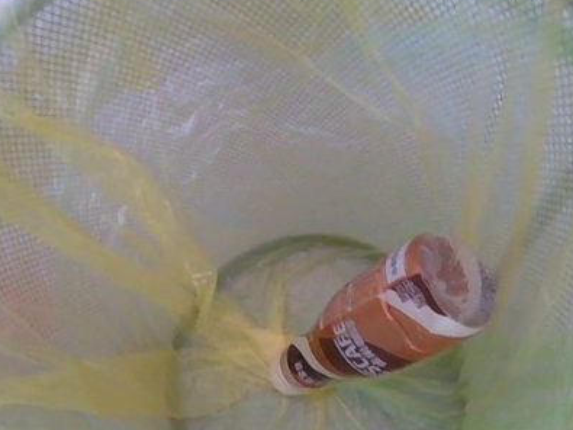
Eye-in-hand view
Input: Tell me the width of the brown-labelled bottle in the real world.
Output: 5 centimeters
Input: What's the distance from my viewpoint to the brown-labelled bottle?
Output: 30 centimeters
